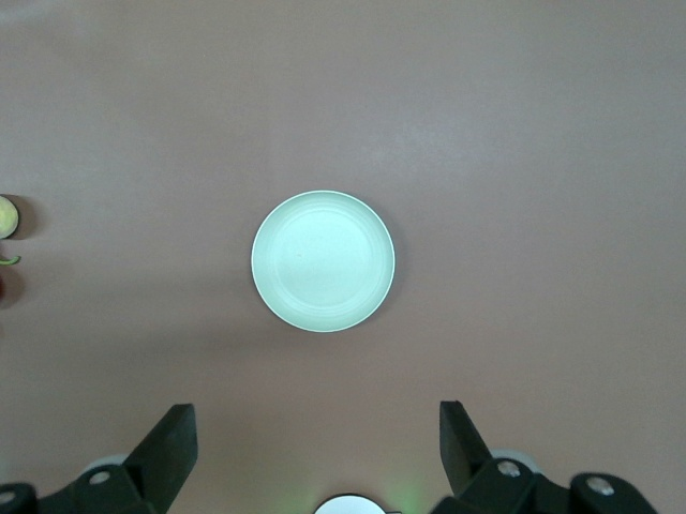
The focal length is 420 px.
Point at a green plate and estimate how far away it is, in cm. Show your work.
Location: (323, 260)
Opposite edges: (251, 261), (394, 261)
Apparent size = 394 - 251 = 143 px
Physical size ≈ 22.5 cm
Depth = focal length * physical size / apparent size = 420 * 22.5 / 143 = 66.1 cm
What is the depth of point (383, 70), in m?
0.627
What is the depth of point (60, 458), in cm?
72.1
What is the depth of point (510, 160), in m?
0.640
